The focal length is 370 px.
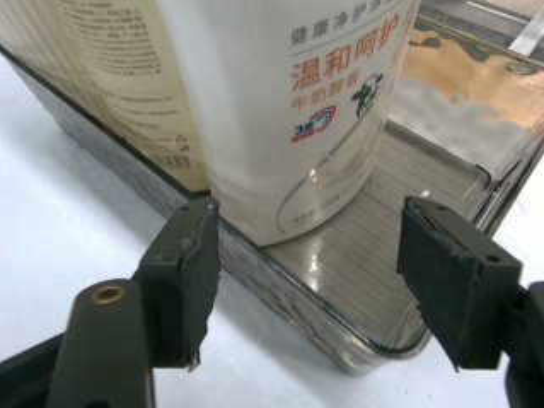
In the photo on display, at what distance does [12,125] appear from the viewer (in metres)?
0.268

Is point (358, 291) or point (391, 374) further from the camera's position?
point (358, 291)

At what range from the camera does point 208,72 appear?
113 millimetres

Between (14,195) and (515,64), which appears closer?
(515,64)

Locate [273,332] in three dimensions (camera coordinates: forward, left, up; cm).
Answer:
(18.7, -0.1, -6.5)

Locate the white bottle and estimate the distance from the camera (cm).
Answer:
(292, 101), 12.0 cm

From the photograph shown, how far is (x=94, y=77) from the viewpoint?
0.146m

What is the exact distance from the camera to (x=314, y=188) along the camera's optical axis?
0.168 meters

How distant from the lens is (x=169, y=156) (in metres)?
0.183

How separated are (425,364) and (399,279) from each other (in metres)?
0.043

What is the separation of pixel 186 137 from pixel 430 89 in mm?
143

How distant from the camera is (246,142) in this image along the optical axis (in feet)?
0.440

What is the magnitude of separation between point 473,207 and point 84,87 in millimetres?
231

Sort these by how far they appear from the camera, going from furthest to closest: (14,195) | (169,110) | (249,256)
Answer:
(14,195)
(169,110)
(249,256)

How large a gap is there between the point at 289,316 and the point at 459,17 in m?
1.499

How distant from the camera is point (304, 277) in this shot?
200 mm

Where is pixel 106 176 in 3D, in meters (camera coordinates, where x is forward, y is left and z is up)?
(0.242, 0.107, 0.018)

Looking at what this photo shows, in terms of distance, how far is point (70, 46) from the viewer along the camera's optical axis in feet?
0.617
